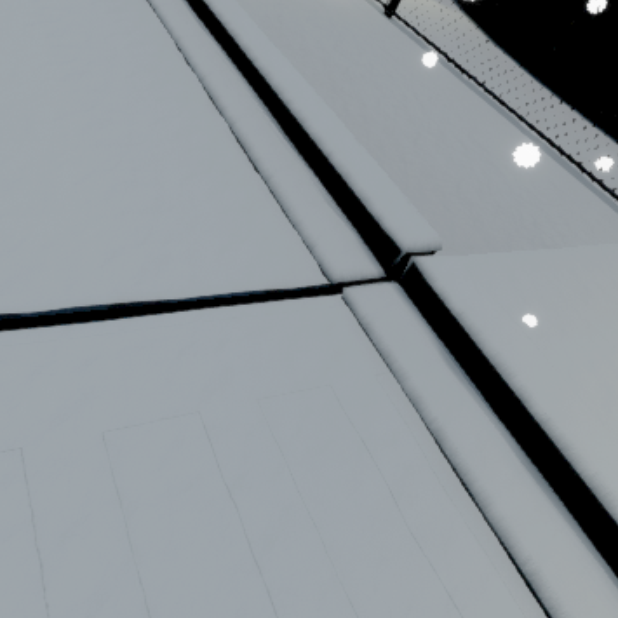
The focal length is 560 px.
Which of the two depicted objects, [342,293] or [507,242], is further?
[507,242]

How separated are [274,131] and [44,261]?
2201 mm

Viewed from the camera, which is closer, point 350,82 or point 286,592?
point 286,592

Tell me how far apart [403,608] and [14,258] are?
2.16 meters

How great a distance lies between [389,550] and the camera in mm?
2353

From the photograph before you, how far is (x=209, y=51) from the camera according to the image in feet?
15.1

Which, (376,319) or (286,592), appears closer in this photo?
(286,592)

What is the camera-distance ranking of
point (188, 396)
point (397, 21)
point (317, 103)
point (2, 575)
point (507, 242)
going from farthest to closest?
point (397, 21) > point (507, 242) > point (317, 103) > point (188, 396) > point (2, 575)

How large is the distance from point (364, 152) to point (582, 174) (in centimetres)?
302

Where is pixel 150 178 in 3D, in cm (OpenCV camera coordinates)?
(-98, -80, 326)

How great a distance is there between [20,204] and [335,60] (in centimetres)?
428

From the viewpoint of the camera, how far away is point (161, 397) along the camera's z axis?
232 cm

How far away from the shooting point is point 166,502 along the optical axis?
6.78ft

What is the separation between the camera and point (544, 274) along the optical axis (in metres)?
3.81

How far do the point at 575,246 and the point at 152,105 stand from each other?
3.45m

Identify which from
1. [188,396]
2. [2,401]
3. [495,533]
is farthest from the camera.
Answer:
[495,533]

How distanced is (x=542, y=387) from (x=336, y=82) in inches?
155

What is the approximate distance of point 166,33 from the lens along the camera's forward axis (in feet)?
15.3

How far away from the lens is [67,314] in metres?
2.42

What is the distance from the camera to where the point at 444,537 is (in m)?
2.51

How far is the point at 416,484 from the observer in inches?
103

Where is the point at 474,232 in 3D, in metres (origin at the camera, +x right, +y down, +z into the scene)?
(1.28, -0.63, 4.60)

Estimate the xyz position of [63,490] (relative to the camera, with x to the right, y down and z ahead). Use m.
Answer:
(-0.87, 0.63, 1.92)
